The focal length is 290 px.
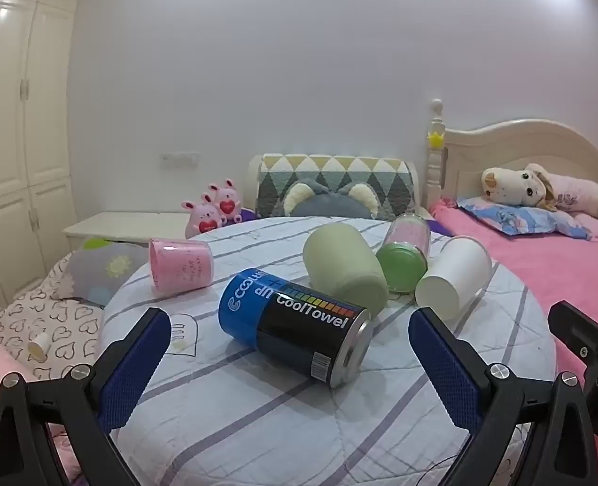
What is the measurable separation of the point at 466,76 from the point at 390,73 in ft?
1.343

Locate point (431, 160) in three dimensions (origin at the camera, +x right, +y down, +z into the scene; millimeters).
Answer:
(633, -385, 1238)

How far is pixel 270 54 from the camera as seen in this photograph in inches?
45.78

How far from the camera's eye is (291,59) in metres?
1.163

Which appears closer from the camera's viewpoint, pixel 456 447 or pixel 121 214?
pixel 456 447

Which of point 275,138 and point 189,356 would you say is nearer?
point 189,356

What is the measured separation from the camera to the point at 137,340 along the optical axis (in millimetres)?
82

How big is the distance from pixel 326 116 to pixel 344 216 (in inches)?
21.00

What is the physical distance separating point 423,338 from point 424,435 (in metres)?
0.112

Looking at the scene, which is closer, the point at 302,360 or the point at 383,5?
the point at 302,360

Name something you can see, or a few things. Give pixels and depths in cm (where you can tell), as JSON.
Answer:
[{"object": "wardrobe", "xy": [3, 15]}, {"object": "striped cloth counter", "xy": [294, 434], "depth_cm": 15.8}]

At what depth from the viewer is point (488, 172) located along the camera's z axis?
107.6 cm

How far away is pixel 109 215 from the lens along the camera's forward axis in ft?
4.841

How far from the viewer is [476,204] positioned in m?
1.125

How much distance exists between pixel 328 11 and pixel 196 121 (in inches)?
34.39

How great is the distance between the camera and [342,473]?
5.14 inches

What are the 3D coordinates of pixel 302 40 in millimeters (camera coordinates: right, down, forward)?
(27, -947, 1119)

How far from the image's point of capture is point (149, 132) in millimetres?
1365
